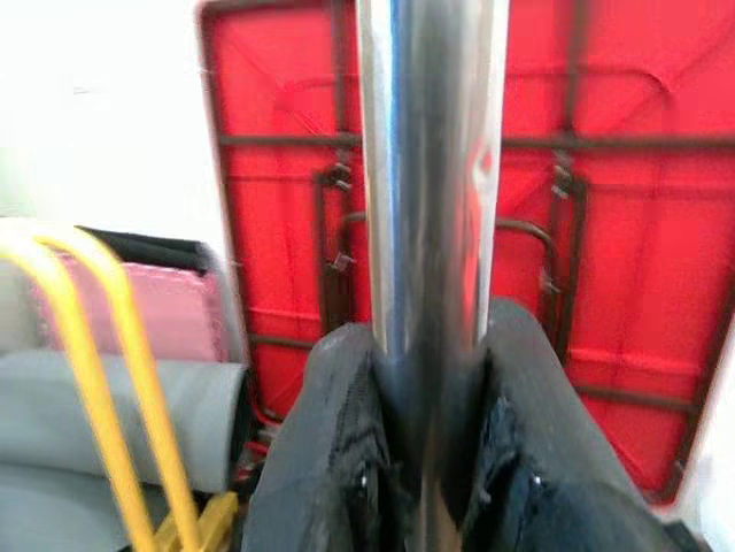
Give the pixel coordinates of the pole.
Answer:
(432, 229)

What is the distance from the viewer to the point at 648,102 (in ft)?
2.122

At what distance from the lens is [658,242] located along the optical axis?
27.95 inches

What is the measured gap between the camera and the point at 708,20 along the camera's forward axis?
595 mm

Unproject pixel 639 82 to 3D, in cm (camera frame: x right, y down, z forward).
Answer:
(37.3, -26.1, 64.1)

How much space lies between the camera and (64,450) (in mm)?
886

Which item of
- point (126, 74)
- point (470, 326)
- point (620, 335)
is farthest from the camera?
point (126, 74)

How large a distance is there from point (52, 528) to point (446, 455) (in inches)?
44.90

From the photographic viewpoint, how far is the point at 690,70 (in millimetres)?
619

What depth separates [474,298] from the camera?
67 mm

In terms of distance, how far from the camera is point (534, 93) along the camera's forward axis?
68.5 cm

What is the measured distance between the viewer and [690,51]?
2.006ft

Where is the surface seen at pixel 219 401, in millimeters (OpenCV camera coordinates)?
(-300, 262, 934)

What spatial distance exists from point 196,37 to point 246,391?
724mm

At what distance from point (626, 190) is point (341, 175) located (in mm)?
450

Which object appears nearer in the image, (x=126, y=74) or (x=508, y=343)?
(x=508, y=343)

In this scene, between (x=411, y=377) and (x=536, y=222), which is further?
(x=536, y=222)
